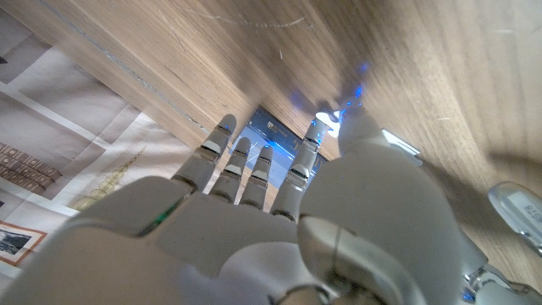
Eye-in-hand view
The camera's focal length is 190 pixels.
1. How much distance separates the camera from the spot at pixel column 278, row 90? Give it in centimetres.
17.2 centimetres
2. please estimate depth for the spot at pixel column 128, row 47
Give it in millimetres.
259 millimetres
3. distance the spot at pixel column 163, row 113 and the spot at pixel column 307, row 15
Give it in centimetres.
43.0 centimetres
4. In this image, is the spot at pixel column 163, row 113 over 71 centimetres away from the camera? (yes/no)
no
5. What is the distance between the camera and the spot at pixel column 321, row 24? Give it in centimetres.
10.9 centimetres
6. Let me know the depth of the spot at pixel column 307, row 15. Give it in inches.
4.3 inches
